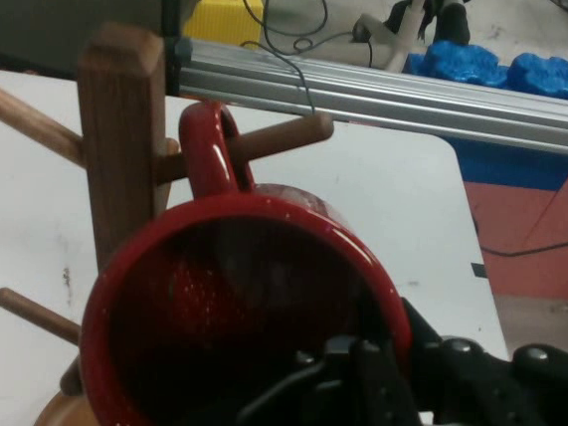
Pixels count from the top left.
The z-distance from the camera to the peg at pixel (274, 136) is 186mm.
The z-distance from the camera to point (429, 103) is 883mm.
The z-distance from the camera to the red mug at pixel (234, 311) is 210mm.
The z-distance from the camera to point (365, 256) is 153mm.
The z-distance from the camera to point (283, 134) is 186mm.
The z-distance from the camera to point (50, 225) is 538mm.
